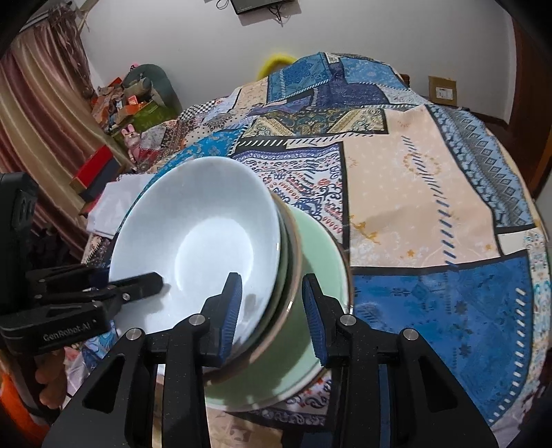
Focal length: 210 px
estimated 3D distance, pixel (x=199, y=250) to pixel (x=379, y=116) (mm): 313
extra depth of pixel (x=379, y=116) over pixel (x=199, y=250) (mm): 103
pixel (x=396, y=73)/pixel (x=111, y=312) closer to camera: pixel (x=111, y=312)
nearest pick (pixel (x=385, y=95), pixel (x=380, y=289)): pixel (x=380, y=289)
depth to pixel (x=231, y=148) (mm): 341
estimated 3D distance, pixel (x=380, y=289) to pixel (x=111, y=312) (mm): 192
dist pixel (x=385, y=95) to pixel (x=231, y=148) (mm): 400
